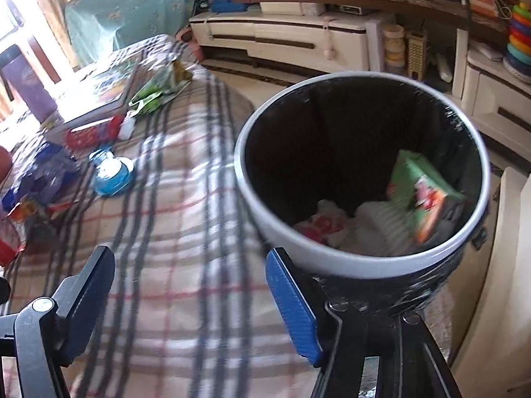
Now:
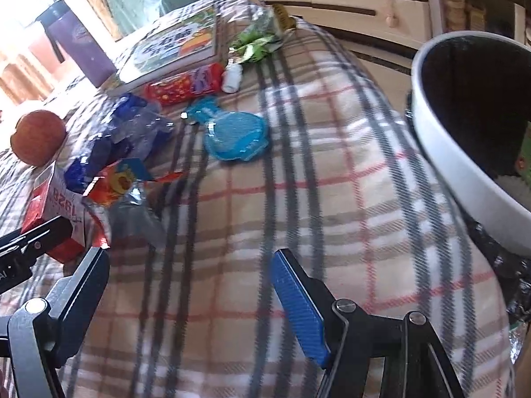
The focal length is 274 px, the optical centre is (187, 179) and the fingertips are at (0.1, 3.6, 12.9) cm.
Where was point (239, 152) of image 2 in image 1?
[109, 190]
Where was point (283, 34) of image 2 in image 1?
[178, 87]
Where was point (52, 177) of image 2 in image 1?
out of view
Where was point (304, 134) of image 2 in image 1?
[158, 176]
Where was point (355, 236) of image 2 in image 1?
[168, 249]
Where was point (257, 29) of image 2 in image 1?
[156, 83]
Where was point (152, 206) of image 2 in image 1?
[55, 225]
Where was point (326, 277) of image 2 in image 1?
[141, 274]
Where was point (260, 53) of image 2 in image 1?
[154, 105]
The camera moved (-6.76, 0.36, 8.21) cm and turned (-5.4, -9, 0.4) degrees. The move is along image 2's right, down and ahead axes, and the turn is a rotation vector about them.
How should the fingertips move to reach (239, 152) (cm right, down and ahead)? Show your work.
In image 1: (109, 190)
Lens distortion: small
With the camera's turn undone = (109, 190) rotated by (5.4, 9, -0.4) degrees = (154, 165)
Disparity in x = 154 − 239 = -85 px
Pixels from centre = 154 − 187 = -33 px
Depth = (focal length × move right − pixels from centre × move ahead) / disparity = (274 × (-6.76) − (-33) × 8.21) / (-85) = (-1852.24 − (-270.93)) / (-85) = -1581.31 / (-85) = 18.6 cm
Right of the camera = (x − centre x) × depth / focal length = (239 − 187) × 18.6 / 274 = 3.5 cm
Down from the camera = (y − centre y) × depth / focal length = (152 − 179) × 18.6 / 274 = -1.8 cm
From the fingertips = (right, down, depth) − fingertips = (3.5, -1.8, 18.6) − (0.1, 3.6, 12.9) = (3.4, -5.4, 5.7) cm
If I closed now, would that point be between the fingertips? no
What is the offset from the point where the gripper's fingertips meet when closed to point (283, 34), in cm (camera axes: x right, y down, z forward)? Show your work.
In image 1: (178, 87)
Lens distortion: too large to triangulate
Depth ≈ 26.2 cm
Right of the camera ≈ 10.7 cm
Down from the camera ≈ -16.1 cm
From the fingertips = (right, down, depth) − fingertips = (10.7, -16.1, 26.2) − (0.1, 3.6, 12.9) = (10.6, -19.7, 13.3) cm
If I closed now, would that point be between the fingertips? no
